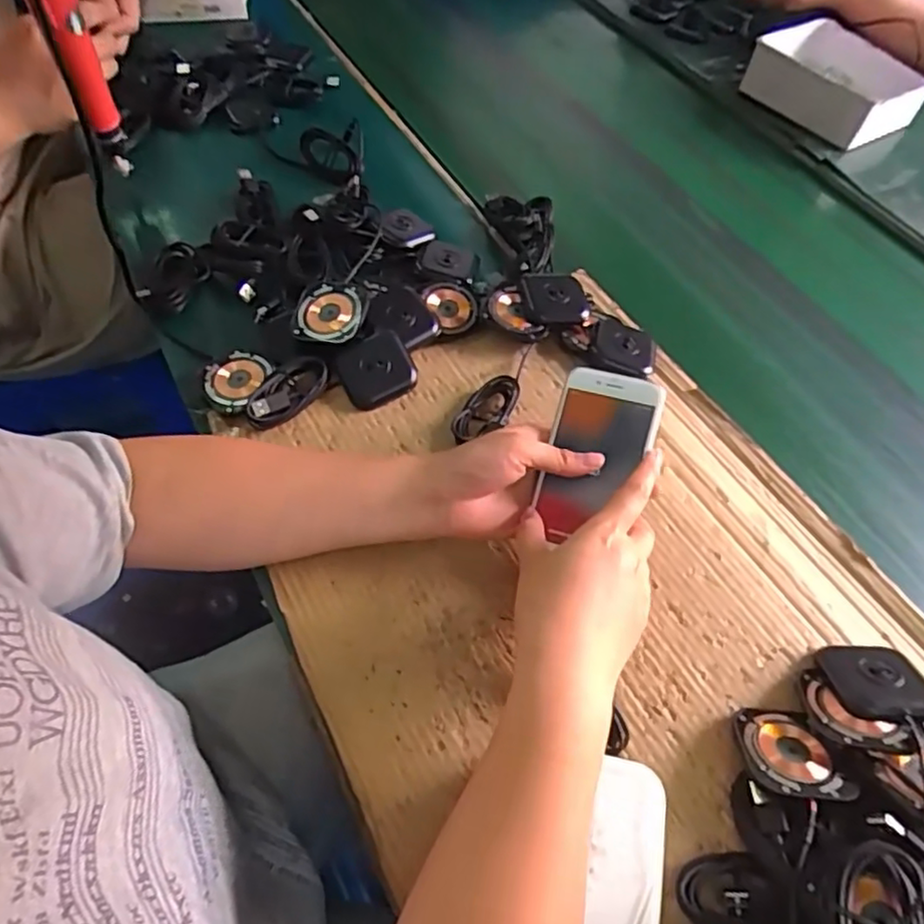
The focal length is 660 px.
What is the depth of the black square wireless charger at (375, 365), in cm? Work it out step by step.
Endpoints: (342, 386), (409, 353)
Actual span ≈ 6.1 cm
Apparent span = √((409 − 342)² + (386 − 353)²) = 75 px
Depth = focal length × actual span / apparent span = 660 × 6.1 / 75 = 53.7 cm
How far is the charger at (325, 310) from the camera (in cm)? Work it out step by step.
Endpoints: (294, 315), (365, 315)
Actual span ≈ 5.9 cm
Apparent span = 365 − 294 = 71 px
Depth = focal length × actual span / apparent span = 660 × 5.9 / 71 = 54.8 cm
